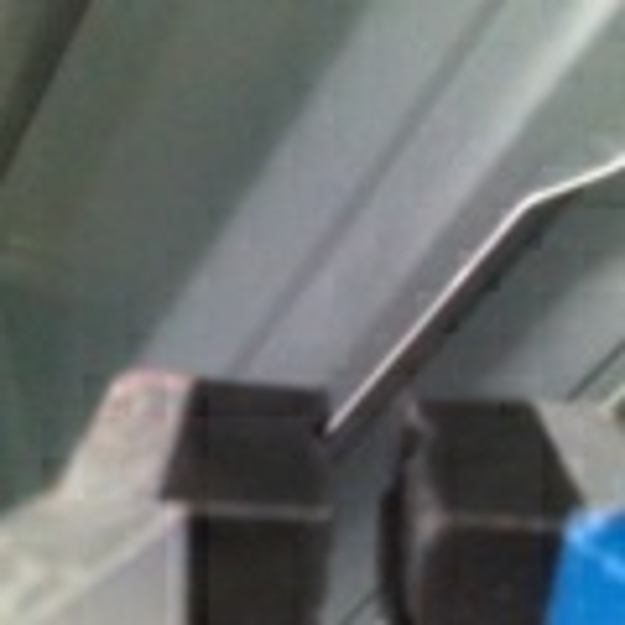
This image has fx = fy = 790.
<question>The point at (497, 59) — depth (inches)?</question>
<answer>4.9</answer>
<question>What is the distance between the camera and the point at (325, 174) (inches)?</question>
<answer>6.0</answer>
<question>How far apart are the point at (497, 361) and the point at (325, 174) in real space, point to point (inches)?</question>
<answer>2.5</answer>
<question>Looking at this photo, what's the depth of the point at (174, 70) (inches)?</question>
<answer>7.7</answer>
<question>Need depth of the point at (242, 263) from the camera. Report lengths in inches.</question>
<answer>6.6</answer>
